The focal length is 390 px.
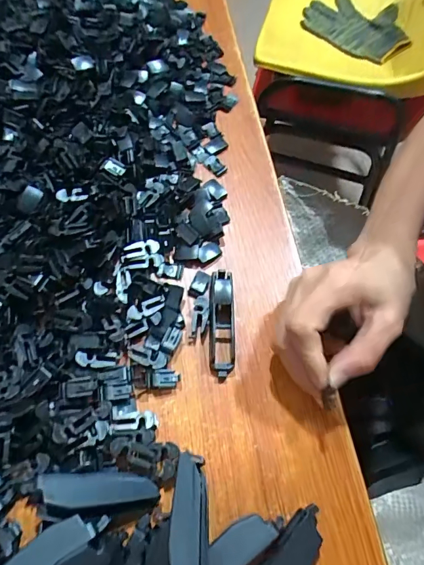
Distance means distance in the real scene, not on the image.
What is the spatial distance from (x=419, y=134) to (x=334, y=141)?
0.465 meters

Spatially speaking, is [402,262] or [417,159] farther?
[417,159]

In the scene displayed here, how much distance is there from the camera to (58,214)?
0.275 meters

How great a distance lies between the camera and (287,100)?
76.7 cm

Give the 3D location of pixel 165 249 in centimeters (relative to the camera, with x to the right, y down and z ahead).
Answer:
(-3.6, -2.6, 29.5)

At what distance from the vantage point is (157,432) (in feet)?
0.828

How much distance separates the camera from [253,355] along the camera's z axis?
27.7cm

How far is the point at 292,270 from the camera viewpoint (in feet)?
1.013

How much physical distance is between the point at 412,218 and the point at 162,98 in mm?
239

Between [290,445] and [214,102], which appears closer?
[290,445]

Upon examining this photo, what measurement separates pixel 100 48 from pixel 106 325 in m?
0.259

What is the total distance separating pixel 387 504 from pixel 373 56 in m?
0.746

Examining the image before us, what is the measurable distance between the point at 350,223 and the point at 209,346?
0.737ft

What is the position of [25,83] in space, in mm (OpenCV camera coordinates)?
(-156, -167, 318)

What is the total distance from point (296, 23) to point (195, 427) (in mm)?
837

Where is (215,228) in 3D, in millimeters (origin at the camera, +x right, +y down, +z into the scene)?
(3, -43, 308)

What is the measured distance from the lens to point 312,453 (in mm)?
255

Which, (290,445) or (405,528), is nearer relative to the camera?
(290,445)

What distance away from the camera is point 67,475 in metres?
0.215

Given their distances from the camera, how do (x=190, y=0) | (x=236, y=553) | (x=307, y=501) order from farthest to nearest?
(x=190, y=0) → (x=307, y=501) → (x=236, y=553)

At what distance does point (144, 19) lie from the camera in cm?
38.4

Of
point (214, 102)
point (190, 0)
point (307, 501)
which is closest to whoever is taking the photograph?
point (307, 501)

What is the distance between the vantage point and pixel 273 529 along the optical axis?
221mm
